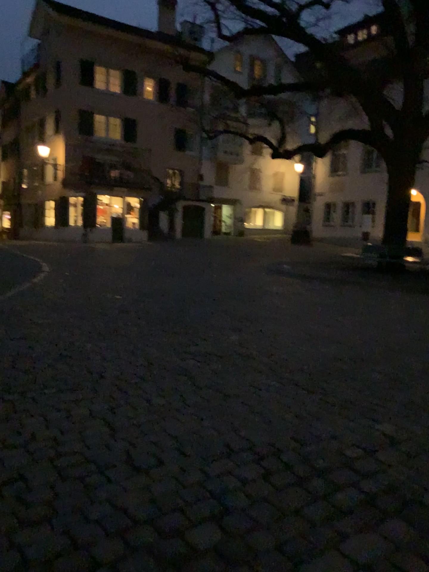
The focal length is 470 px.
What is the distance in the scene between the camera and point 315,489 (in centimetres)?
232

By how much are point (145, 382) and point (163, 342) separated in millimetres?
1208

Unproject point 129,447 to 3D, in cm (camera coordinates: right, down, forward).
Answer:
(-48, 95, 265)

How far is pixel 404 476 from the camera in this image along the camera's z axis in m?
2.48

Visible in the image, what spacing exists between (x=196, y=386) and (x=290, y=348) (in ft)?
5.11

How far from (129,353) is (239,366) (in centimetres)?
106

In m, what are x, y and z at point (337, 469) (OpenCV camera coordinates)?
(0.67, 1.02, 2.52)

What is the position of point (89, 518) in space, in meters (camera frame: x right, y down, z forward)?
(-0.53, 1.03, 2.01)

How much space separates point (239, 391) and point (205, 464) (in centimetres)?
116

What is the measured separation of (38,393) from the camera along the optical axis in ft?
11.1

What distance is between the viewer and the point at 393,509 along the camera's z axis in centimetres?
219

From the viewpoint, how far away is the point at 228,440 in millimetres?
2787

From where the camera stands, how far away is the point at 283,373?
410 centimetres

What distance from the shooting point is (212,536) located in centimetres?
194

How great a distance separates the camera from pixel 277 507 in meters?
2.17

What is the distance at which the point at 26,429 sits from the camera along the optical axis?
2.80 m

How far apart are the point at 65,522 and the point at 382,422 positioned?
2.11m
